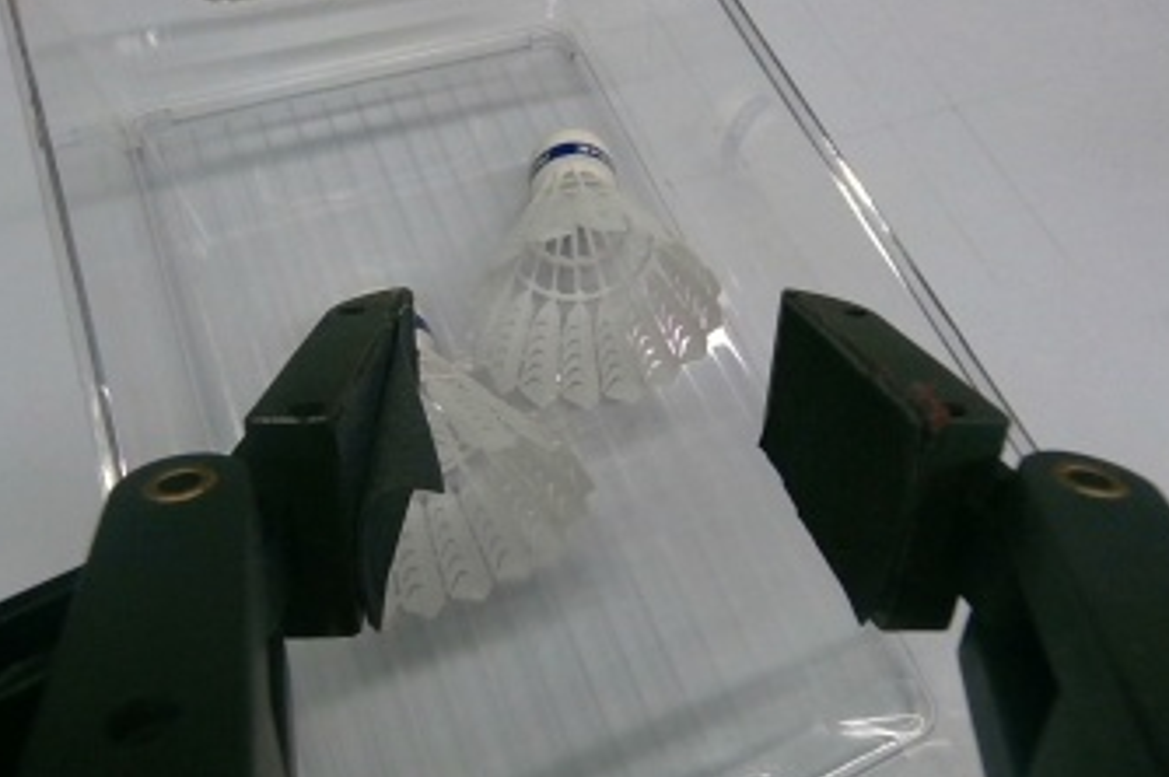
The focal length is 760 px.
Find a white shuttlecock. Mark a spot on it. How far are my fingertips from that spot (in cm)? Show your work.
Where the fingertips would meet: at (591, 366), depth ≈ 10.8 cm
White shuttlecock: at (600, 295), depth ≈ 21.8 cm
Forward = object depth - fingertip depth = 21.8 - 10.8 = 11.0 cm
Right of the fingertips ≈ 0.7 cm
Down from the fingertips ≈ -2.5 cm
Total distance = √(forward² + right² + down²) = √(11.0² + 0.7² + (-2.5)²) = 11.3 cm
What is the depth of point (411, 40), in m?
0.264
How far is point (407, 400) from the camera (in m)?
0.103
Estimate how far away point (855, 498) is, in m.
0.092
